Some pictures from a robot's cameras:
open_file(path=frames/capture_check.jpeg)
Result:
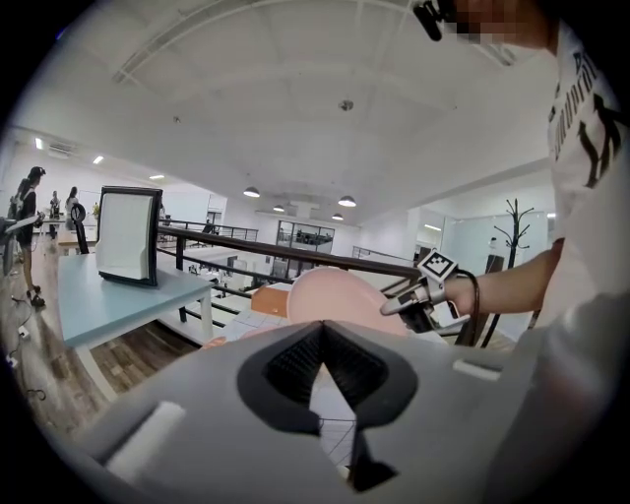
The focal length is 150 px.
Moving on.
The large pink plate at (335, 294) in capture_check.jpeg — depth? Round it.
0.3 m

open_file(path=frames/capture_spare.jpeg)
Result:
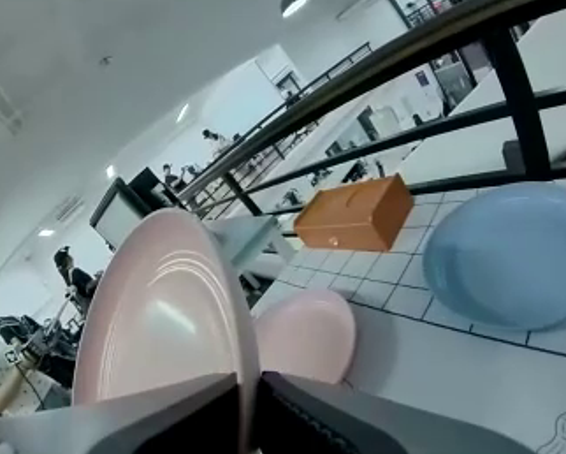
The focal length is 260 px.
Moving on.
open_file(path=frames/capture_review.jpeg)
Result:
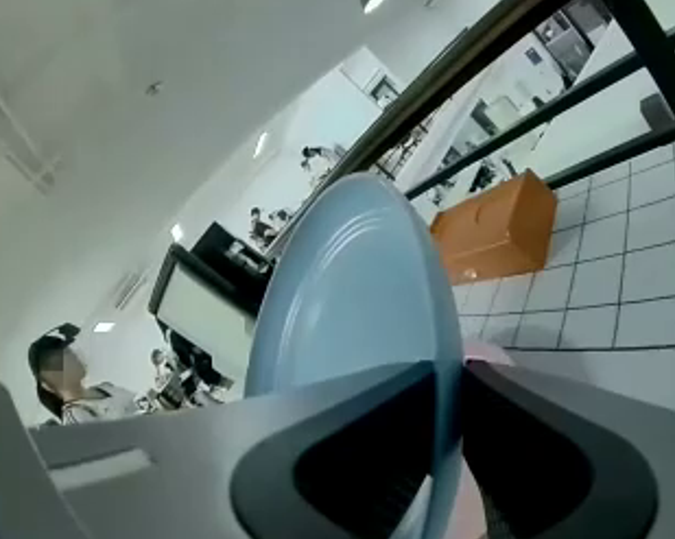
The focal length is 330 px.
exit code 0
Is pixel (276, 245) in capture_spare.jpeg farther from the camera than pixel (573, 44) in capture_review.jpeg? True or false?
False

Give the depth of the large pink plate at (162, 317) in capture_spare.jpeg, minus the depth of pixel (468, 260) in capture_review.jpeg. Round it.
-0.3 m

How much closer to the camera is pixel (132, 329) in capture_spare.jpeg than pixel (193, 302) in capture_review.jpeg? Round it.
0.8 m

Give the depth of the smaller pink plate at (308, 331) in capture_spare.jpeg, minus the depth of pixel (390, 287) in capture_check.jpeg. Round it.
-2.0 m

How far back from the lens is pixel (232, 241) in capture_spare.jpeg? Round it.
1.1 m

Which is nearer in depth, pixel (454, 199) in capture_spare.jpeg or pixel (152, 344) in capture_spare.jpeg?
Pixel (152, 344) in capture_spare.jpeg

